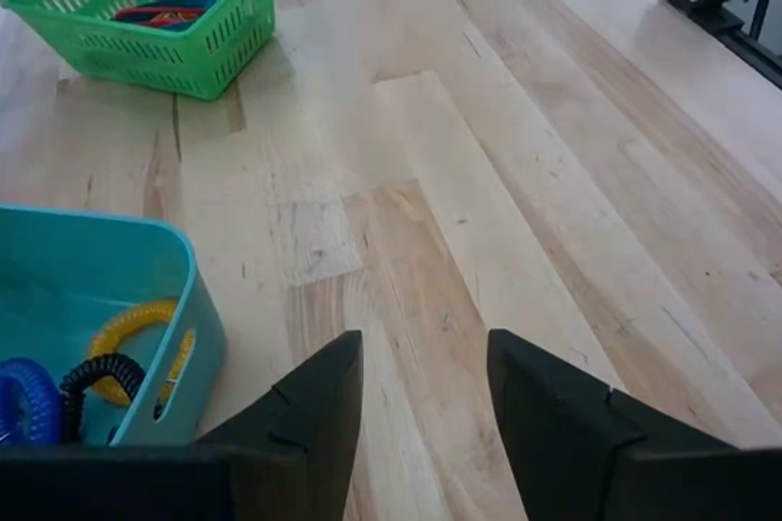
Aiming the end effector at the black coil located at x=115, y=366 requires, in the camera image, a move down.
Of the teal bin located at x=31, y=272 and the green basket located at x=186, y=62, the manipulator's fingertips sit nearer to the teal bin.
The off-center distance of the yellow coil located at x=151, y=313 from the gripper centerline is 11.9 cm left.
To line the gripper up with the black coil located at x=115, y=366, it needs to move 11.8 cm left.
Ignoring sideways offset, the yellow coil located at x=151, y=313 is ahead of the fingertips along the gripper's pointing direction by 9.9 cm.
